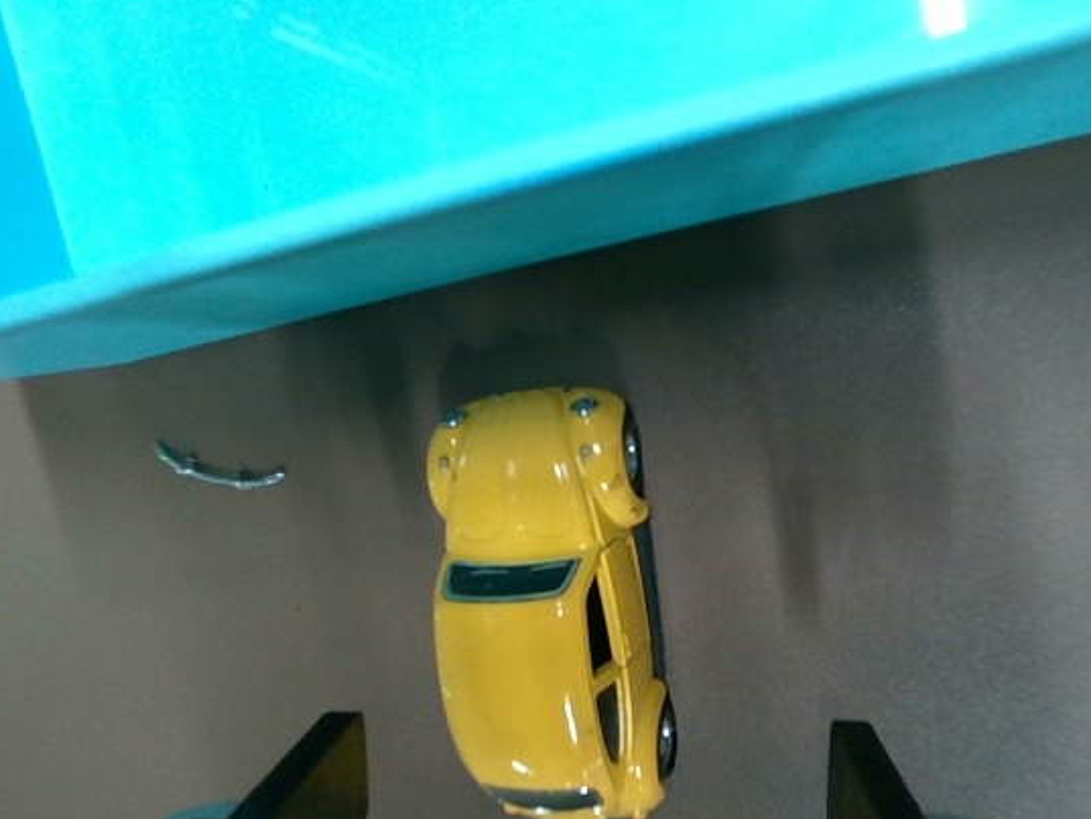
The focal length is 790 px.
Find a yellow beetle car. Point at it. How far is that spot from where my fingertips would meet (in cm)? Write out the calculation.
Where the fingertips would meet: pixel (599, 763), depth ≈ 16.4 cm
Yellow beetle car: pixel (547, 620), depth ≈ 16.0 cm
Ahead = object depth - fingertip depth = 16.0 - 16.4 = -0.4 cm
Right of the fingertips ≈ -1.0 cm
Down from the fingertips ≈ -3.1 cm
Total distance = √(ahead² + right² + down²) = √((-0.4)² + (-1.0)² + (-3.1)²) = 3.3 cm
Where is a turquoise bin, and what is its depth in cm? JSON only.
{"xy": [500, 90], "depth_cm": 18.1}
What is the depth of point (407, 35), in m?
0.184
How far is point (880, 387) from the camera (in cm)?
17.2
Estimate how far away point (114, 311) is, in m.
0.138
